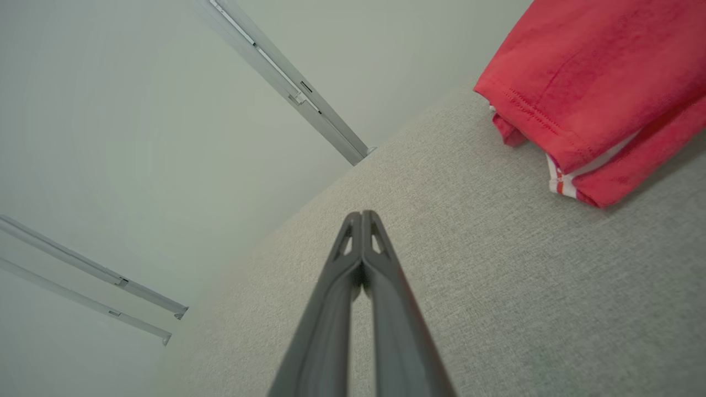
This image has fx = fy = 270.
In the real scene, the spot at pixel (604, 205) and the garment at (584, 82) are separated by 83 millimeters, point to point.
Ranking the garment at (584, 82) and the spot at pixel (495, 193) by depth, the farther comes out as the spot at pixel (495, 193).
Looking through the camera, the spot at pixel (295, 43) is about 657 millimeters away.
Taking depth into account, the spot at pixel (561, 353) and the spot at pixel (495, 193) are 124 millimeters apart.
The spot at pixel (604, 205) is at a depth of 168 millimeters.
